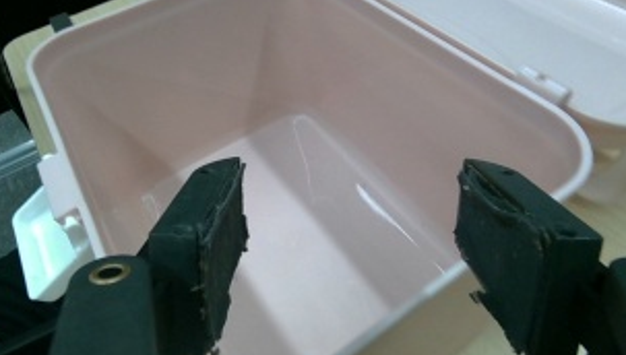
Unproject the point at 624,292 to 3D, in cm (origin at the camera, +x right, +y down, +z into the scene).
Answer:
(4.3, 1.6, 6.2)

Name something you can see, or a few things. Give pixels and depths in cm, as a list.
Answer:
- box [343, 234]: 28.0 cm

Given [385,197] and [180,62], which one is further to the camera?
[385,197]

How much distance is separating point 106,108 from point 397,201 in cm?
18.8

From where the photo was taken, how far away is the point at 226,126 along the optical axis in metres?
0.32

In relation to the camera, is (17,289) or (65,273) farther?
(17,289)

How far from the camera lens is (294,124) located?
1.129 feet

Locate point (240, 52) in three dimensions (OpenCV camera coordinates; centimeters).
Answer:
(-4.7, -8.2, 29.1)

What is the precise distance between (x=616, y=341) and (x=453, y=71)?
147 mm

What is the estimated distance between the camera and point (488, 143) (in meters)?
0.19

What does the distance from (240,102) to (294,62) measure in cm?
4.7

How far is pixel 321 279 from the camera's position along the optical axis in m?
0.26

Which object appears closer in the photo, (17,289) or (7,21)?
(17,289)

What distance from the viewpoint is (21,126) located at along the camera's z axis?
133.0 centimetres

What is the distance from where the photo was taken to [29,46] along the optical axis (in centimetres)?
47.3

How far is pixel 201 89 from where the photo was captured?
0.29 metres

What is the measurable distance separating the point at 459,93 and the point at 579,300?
13.9 cm

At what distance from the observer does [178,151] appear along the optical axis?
0.31 m
